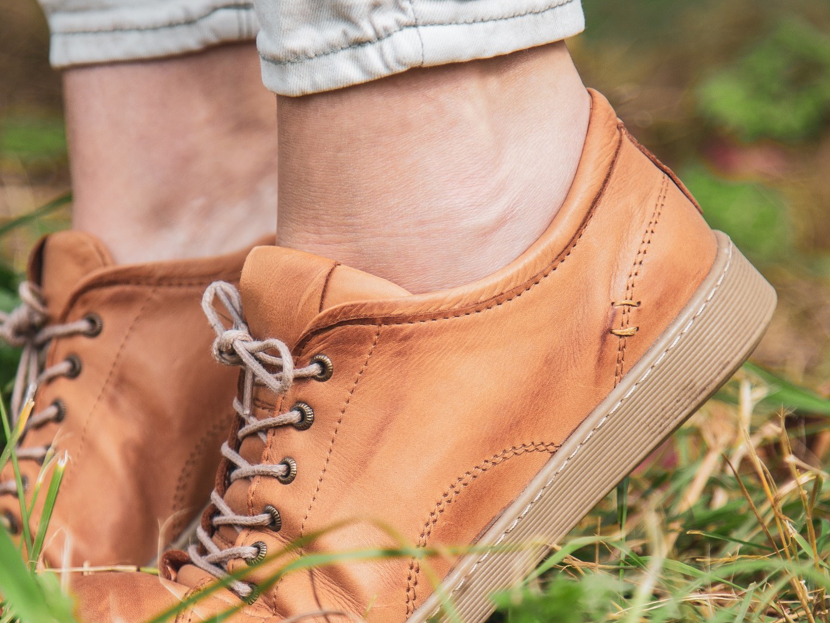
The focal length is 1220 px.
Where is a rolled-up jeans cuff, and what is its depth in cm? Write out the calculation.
Position in the image: (422, 47)
Edges: (261, 78), (581, 15)
Span in the image = √((581 − 261)² + (78 − 15)²) = 326 px
Actual span ≈ 9.5 cm
Distance = focal length × actual span ÷ span in the image = 1220 × 9.5 ÷ 326 = 35.6 cm
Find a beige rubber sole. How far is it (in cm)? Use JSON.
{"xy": [605, 444], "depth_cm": 40.3}
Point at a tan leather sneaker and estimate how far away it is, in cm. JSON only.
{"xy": [440, 425], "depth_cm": 38.3}
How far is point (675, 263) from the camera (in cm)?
41.5
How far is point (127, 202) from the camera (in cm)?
46.8
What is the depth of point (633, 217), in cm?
41.0
